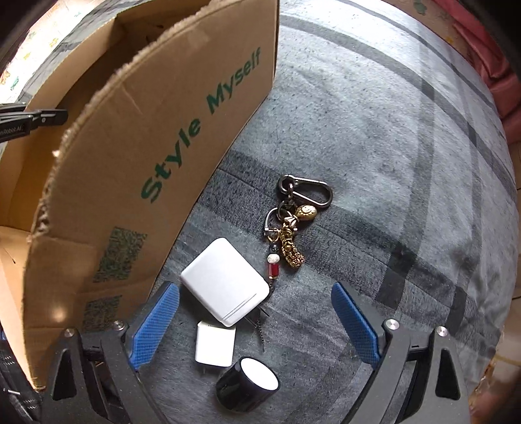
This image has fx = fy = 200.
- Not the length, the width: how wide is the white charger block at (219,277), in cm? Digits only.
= 4.9
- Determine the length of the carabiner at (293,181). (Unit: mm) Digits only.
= 45
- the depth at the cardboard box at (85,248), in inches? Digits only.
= 2.4
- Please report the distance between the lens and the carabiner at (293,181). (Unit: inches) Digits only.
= 6.0
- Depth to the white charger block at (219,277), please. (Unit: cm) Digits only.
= 12.5
